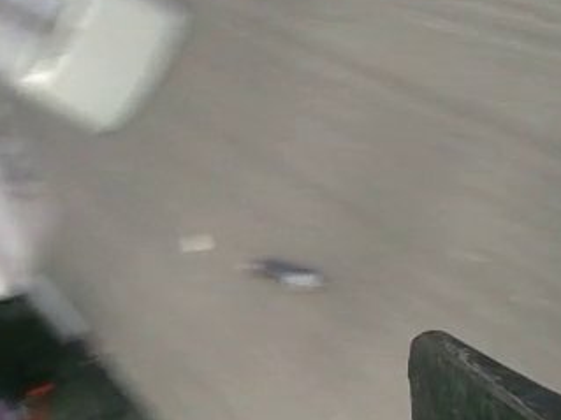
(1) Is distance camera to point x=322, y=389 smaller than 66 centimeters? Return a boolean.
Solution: True
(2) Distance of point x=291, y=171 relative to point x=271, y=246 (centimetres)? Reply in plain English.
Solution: It comes to 4.2 centimeters.
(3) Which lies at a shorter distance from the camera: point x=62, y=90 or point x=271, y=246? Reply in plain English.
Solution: Going with point x=271, y=246.
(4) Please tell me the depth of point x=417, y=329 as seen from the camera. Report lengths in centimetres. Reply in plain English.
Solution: 34.8 centimeters, roughly.
